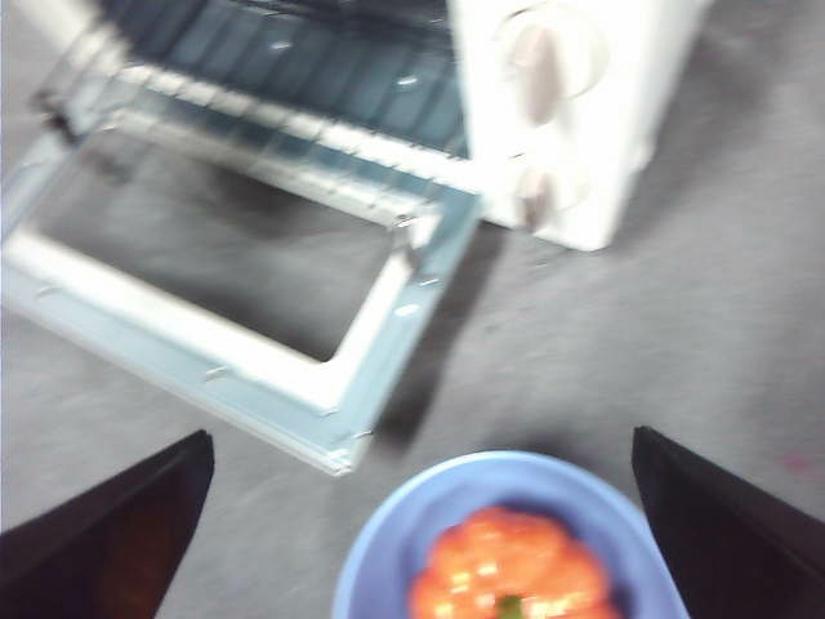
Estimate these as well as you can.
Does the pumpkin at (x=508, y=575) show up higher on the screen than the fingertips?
no

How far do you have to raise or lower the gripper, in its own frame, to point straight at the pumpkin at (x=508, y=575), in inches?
4.1 down

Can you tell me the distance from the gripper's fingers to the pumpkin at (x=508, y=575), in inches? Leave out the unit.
5.1

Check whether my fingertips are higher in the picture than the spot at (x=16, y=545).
yes

